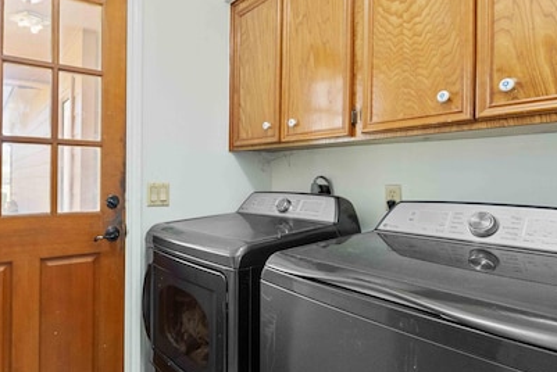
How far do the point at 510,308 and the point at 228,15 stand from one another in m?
1.89

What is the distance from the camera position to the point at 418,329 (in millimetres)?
767

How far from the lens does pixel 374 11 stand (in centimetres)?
141

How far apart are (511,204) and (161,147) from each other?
4.62ft

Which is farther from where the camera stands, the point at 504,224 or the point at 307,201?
the point at 307,201

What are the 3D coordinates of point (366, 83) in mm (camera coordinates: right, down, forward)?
(304, -374, 1433)

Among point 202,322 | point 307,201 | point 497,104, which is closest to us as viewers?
point 497,104

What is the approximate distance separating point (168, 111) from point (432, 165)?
1.22m

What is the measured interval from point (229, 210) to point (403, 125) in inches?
41.4

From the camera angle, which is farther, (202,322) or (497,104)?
(202,322)

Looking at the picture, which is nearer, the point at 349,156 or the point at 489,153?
the point at 489,153

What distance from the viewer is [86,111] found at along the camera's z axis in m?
1.55

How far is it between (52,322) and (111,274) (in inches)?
12.2

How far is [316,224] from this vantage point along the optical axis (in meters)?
1.63

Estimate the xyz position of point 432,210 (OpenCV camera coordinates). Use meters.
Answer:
(0.52, 0.09, 1.41)

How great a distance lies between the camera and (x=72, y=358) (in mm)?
1509

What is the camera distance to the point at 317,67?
160 centimetres

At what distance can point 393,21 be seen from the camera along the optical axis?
4.46 ft

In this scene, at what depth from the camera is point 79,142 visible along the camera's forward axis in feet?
4.99

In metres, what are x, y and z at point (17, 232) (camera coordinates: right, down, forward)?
(-1.06, 0.19, 1.36)

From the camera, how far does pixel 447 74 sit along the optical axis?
1243 mm

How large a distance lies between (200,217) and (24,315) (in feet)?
2.94

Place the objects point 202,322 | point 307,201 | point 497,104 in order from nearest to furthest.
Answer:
point 497,104 < point 202,322 < point 307,201
